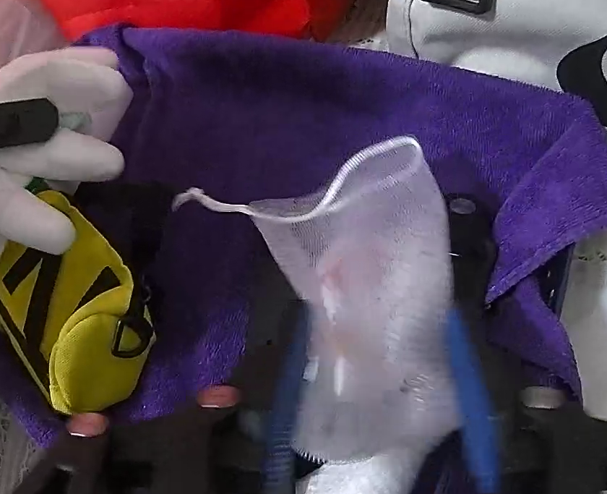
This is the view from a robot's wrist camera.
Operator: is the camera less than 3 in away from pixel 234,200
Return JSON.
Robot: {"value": false}
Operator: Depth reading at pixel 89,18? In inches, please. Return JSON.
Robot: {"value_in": 10.6}
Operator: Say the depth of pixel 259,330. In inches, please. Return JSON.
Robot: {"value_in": 6.2}
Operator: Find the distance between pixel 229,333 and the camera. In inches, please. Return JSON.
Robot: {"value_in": 6.8}
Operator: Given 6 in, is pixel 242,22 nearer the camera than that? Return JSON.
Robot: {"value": false}
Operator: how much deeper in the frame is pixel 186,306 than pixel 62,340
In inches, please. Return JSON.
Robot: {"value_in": 1.3}
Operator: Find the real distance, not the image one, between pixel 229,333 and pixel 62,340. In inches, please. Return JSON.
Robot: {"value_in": 2.7}
